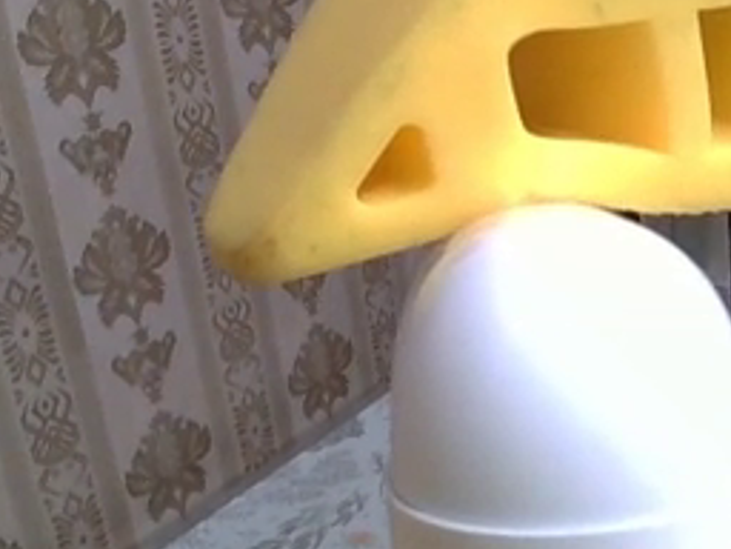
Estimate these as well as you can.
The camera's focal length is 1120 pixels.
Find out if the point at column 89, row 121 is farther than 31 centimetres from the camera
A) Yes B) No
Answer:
A
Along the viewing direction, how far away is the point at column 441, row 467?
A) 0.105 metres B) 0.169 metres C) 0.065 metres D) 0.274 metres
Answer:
C
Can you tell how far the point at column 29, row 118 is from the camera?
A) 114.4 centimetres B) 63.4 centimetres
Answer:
B
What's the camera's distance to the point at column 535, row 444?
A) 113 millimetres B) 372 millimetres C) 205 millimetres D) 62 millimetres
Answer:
D
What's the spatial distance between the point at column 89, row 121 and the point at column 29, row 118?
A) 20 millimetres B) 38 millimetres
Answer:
B
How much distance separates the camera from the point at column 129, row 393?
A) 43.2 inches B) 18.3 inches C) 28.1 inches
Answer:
C
